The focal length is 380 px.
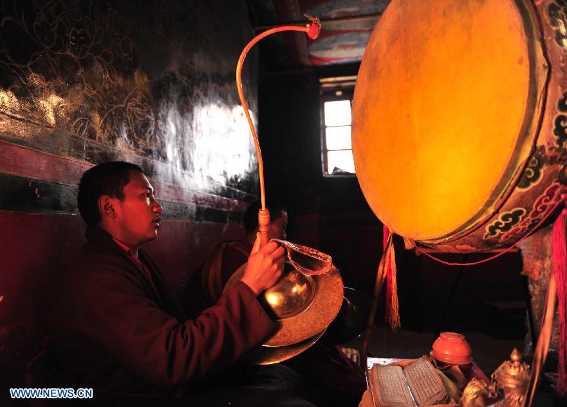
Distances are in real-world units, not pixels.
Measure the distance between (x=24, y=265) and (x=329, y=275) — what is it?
1083mm

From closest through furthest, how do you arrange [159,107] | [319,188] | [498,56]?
1. [498,56]
2. [159,107]
3. [319,188]

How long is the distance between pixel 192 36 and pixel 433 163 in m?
2.70

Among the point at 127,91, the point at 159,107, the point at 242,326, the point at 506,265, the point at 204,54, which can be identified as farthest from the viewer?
the point at 506,265

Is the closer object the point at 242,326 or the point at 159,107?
the point at 242,326

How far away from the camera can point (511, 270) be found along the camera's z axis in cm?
480

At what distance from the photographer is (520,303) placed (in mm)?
4300

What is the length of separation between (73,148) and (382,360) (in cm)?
172

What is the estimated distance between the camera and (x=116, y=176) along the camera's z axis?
1384 mm

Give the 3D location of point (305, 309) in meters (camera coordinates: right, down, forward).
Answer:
(0.07, 0.34, 1.21)

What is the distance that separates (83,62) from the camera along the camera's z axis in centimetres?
175

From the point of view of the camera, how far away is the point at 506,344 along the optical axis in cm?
407

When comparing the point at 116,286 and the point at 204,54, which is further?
the point at 204,54

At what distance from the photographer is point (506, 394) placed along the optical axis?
1036 millimetres

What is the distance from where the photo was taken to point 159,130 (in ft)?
8.24

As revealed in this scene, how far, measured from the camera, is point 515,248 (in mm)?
1306

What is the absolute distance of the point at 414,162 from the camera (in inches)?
49.6

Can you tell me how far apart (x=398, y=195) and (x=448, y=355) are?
70 centimetres

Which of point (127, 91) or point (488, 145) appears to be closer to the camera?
point (488, 145)

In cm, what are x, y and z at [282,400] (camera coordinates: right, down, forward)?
(0, 67, 131)

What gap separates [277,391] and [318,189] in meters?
4.91

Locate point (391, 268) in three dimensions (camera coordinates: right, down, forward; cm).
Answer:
(49, 30, 174)

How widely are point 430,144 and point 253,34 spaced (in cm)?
476
